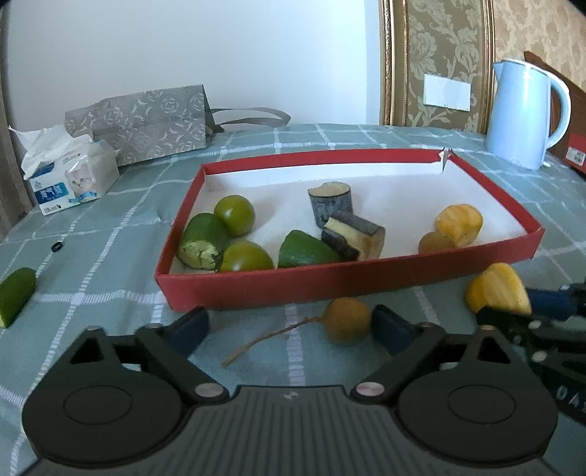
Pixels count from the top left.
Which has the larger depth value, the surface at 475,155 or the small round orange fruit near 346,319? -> I think the surface at 475,155.
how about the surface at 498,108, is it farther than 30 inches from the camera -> No.
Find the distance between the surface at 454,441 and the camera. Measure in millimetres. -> Looks like 37 millimetres.
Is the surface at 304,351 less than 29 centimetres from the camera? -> Yes.
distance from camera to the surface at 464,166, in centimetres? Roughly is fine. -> 29 centimetres or so.
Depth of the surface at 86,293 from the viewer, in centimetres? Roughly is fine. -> About 18 centimetres.
